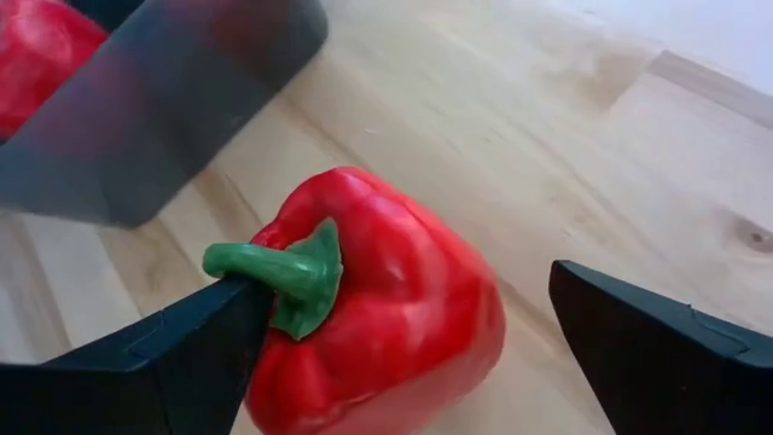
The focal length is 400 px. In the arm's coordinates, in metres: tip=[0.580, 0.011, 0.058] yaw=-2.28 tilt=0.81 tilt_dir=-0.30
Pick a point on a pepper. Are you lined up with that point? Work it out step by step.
Pepper: at (376, 301)
Where the gripper would land, going straight down: (422, 285)
Gap right in the picture ≈ -0.004 m
Gap up in the picture ≈ -0.007 m
Picture right, in the arm's axes = (cos(yaw), sin(yaw)) = (cos(-2.28), sin(-2.28)) = (-0.651, -0.759)
Picture up, in the arm's axes = (-sin(yaw), cos(yaw)) = (0.759, -0.651)
Move = gap right × picture right + gap up × picture up = -0.004 × (-0.651, -0.759) + (-0.007) × (0.759, -0.651) = (-0.003, 0.008) m
Target = tip + move = (0.580, 0.011) + (-0.003, 0.008) = (0.577, 0.019) m
Distance to move = √((-0.003)² + 0.008²) = 0.009 m
Lined up (within 0.02 m)? 0.009 < 0.02, so yes
